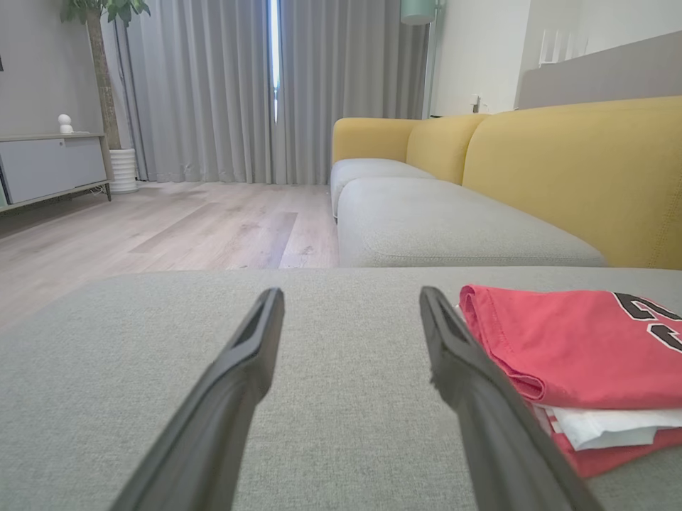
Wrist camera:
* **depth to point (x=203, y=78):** 336.4 centimeters.
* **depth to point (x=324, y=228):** 208.7 centimeters.
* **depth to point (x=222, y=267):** 147.6 centimeters.
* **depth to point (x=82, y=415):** 23.4 centimeters.
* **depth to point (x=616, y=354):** 24.7 centimeters.
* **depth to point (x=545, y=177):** 102.4 centimeters.
